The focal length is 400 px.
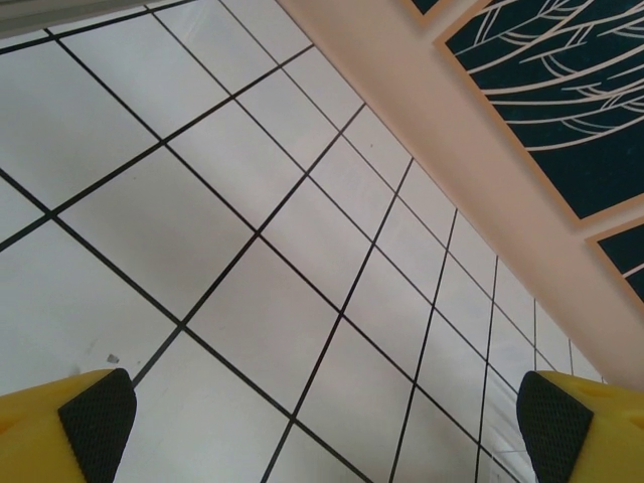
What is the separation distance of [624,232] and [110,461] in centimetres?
65.0

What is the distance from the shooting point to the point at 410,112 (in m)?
0.549

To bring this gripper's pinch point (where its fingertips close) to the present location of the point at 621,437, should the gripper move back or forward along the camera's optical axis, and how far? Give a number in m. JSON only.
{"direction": "back", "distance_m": 0.030}

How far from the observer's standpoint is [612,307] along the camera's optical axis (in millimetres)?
609

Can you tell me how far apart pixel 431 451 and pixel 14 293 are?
12.86 inches

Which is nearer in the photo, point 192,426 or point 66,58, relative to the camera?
point 192,426

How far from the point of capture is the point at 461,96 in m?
0.515

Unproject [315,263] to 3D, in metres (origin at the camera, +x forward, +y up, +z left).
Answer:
(0.349, -0.017, 0.004)

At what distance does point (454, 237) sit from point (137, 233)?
1.340 ft

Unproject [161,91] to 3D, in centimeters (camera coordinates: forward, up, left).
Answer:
(31.9, 12.3, 12.8)

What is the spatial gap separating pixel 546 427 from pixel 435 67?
0.509m

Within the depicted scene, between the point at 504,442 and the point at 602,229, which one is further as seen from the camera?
the point at 602,229

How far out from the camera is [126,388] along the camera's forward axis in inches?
3.62

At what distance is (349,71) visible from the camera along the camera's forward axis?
1.753 feet

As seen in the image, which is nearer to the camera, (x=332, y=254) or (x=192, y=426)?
(x=192, y=426)

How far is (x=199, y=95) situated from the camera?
34.4 cm

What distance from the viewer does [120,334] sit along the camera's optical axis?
0.225 meters

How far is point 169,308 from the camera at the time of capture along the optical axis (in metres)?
0.249

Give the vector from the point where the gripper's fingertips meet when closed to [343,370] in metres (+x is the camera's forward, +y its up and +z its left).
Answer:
(0.224, -0.067, -0.017)

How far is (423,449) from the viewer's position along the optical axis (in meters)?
0.336

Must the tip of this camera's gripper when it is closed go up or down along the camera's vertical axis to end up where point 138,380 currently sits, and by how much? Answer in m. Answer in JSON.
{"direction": "down", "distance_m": 0.042}

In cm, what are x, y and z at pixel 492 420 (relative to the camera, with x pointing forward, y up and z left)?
(41.6, -18.6, -18.2)

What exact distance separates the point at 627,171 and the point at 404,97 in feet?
0.972

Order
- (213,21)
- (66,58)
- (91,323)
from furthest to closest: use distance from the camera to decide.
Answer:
(213,21) > (66,58) > (91,323)

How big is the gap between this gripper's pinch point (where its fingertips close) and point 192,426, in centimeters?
17.1

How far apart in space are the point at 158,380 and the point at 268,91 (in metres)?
0.300

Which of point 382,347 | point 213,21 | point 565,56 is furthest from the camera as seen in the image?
point 565,56
